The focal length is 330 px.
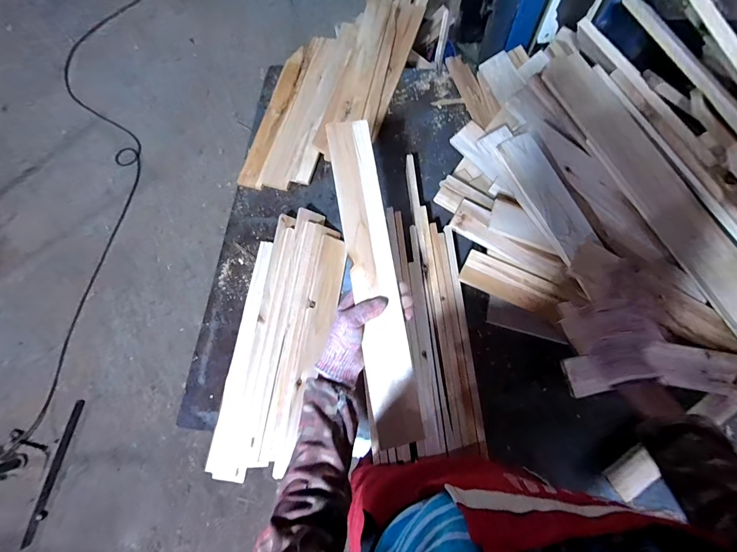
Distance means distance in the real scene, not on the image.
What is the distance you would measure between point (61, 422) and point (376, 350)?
1.638 metres

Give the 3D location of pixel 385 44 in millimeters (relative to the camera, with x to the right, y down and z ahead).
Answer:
(46, -621, 874)

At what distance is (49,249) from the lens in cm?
154.1

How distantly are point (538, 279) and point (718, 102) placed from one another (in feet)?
1.133

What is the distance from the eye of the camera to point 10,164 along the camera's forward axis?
1.654 m

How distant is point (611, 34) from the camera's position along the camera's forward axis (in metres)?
0.684

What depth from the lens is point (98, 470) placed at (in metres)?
1.300

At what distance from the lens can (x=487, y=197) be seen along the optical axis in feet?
2.342

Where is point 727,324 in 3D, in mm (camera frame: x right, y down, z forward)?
(591, 80, 535)

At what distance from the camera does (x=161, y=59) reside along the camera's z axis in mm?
1847

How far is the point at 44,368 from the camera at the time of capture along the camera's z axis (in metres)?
1.441

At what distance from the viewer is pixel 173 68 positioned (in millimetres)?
1810

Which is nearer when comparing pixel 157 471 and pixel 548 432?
pixel 548 432

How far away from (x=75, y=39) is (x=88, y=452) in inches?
87.51

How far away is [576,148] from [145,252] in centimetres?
168.0

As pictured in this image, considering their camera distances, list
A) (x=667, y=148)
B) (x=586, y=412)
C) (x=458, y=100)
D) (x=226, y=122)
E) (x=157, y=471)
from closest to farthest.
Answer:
1. (x=667, y=148)
2. (x=586, y=412)
3. (x=458, y=100)
4. (x=157, y=471)
5. (x=226, y=122)

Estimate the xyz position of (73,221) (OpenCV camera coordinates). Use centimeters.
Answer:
(-143.4, -26.6, 157.9)

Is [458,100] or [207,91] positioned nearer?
[458,100]

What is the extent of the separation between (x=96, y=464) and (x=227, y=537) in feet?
2.020

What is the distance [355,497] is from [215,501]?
1.037 meters

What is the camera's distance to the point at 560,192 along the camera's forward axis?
1.993ft

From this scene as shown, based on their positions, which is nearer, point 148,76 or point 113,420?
point 113,420

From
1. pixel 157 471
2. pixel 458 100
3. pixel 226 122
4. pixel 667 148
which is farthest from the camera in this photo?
pixel 226 122
